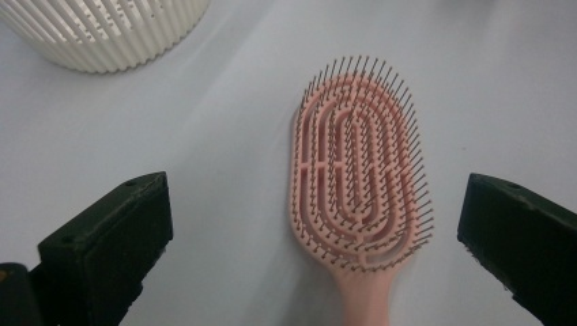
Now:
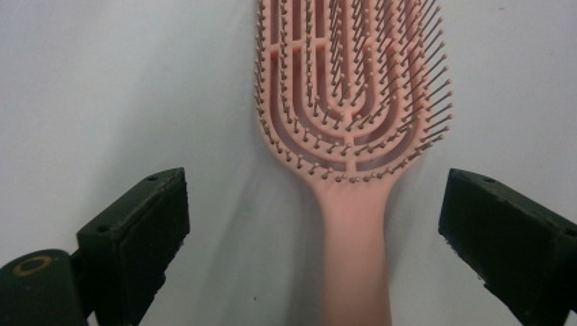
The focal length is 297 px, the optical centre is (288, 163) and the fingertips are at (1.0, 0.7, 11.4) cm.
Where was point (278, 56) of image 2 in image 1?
[307, 172]
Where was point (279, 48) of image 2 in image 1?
[308, 166]
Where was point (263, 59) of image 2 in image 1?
[295, 172]
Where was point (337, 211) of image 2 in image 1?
[353, 293]
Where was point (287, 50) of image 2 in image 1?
[314, 168]
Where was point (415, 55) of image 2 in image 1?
[407, 180]
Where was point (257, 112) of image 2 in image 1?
[290, 211]
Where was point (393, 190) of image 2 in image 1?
[394, 280]
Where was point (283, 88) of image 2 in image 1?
[311, 196]
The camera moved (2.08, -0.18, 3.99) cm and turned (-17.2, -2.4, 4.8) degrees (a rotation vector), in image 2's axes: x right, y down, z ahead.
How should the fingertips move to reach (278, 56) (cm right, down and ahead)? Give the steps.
In image 1: (307, 172)
Lens distortion: small
With the camera's turn undone = (307, 172) rotated by (17.2, 2.4, -4.8) degrees = (317, 79)
Disparity in x = 317 - 278 = 39 px
Pixels from centre = 317 - 288 = 29 px
Depth = (focal length × move right - pixels from centre × move ahead) / disparity = (297 × 2.08 - 29 × 3.99) / 39 = (617.76 - 115.71) / 39 = 502.05 / 39 = 12.9 cm
Right of the camera = (x - centre x) × depth / focal length = (278 - 288) × 12.9 / 297 = -0.4 cm
Down from the camera = (y - centre y) × depth / focal length = (56 - 163) × 12.9 / 297 = -4.6 cm
Offset = (right, down, depth) - fingertips = (-0.4, -4.6, 12.9) - (1.0, 0.7, 11.4) = (-1.4, -5.3, 1.5) cm
Between the fingers? no
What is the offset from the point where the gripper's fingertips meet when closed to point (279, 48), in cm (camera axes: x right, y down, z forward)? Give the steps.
In image 1: (308, 166)
Lens distortion: small
With the camera's turn undone = (308, 166) rotated by (17.2, 2.4, -4.8) degrees = (318, 72)
Disparity in x = 318 - 279 = 39 px
Pixels from centre = 318 - 288 = 30 px
Depth = (focal length × move right - pixels from centre × move ahead) / disparity = (297 × 2.08 - 30 × 3.99) / 39 = (617.76 - 119.7) / 39 = 498.06 / 39 = 12.8 cm
Right of the camera = (x - centre x) × depth / focal length = (279 - 288) × 12.8 / 297 = -0.4 cm
Down from the camera = (y - centre y) × depth / focal length = (48 - 163) × 12.8 / 297 = -5.0 cm
Offset = (right, down, depth) - fingertips = (-0.4, -5.0, 12.8) - (1.0, 0.7, 11.4) = (-1.4, -5.7, 1.4) cm
Between the fingers? no
